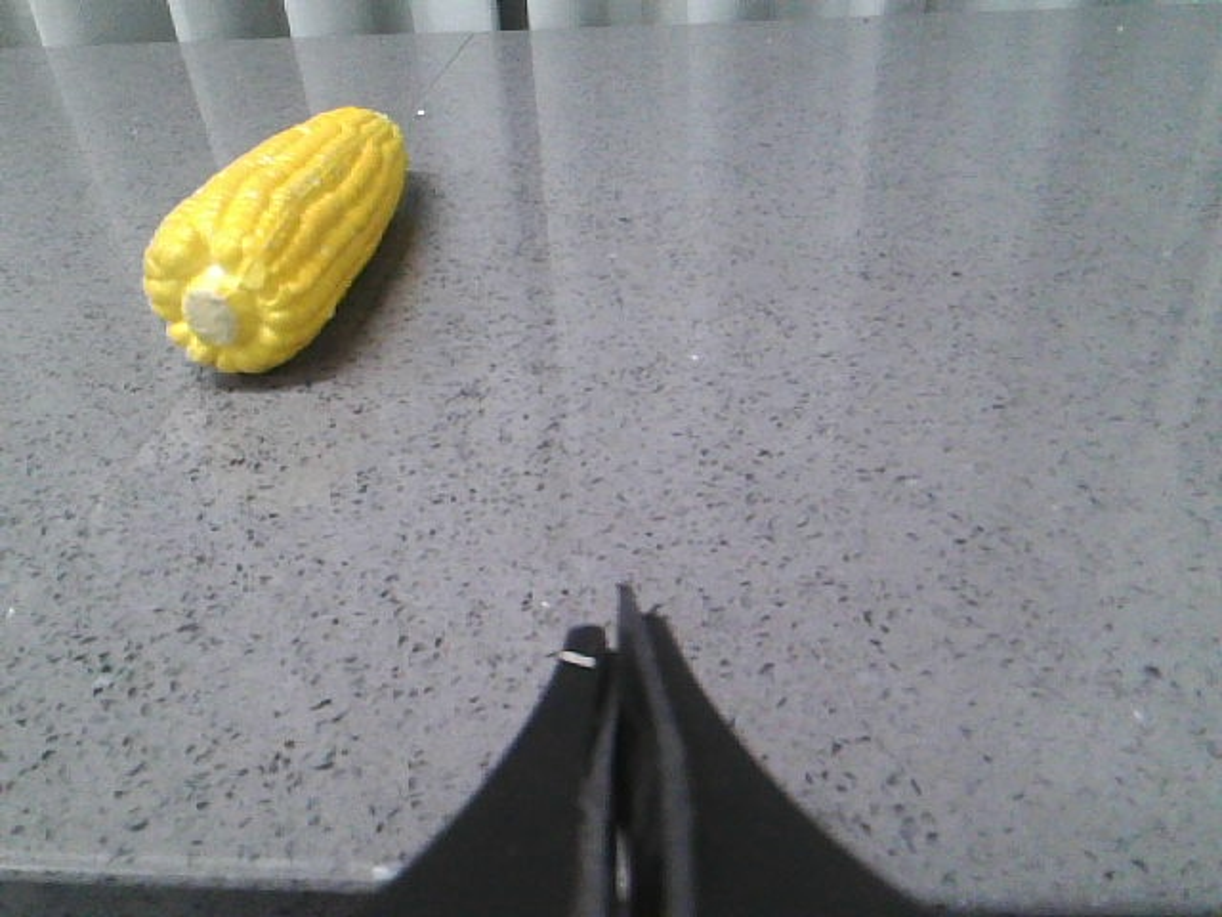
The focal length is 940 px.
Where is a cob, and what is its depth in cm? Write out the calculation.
Location: (279, 237)
Edge pixels: (229, 164), (341, 302)
Size in pixels = sqrt((341 - 229)**2 + (302 - 164)**2) = 178 px
Actual size ~ 5.2 cm
Distance = focal length * actual size / size in pixels = 940 * 5.2 / 178 = 27.5 cm
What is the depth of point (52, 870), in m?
0.153
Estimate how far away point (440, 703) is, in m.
0.176
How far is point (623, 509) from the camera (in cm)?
22.1
